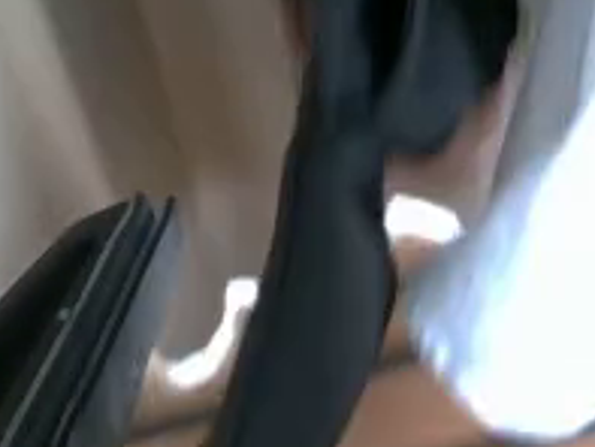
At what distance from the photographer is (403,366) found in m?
1.328

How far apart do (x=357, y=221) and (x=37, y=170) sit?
60.6 centimetres

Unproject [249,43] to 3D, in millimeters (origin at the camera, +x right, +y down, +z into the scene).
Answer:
(-41, -171, 962)

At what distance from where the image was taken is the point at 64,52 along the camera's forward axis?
879mm

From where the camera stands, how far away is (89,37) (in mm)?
883

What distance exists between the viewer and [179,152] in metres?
1.085

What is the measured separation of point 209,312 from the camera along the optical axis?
1322 mm

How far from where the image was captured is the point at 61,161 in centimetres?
101.7

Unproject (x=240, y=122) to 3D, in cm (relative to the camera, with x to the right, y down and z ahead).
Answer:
(-5.5, -10.7, 106.8)

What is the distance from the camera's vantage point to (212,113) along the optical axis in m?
1.048

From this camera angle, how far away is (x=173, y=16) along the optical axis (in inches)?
36.16

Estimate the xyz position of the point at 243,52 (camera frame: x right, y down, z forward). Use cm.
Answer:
(-4.7, -16.4, 97.3)

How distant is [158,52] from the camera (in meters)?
0.956
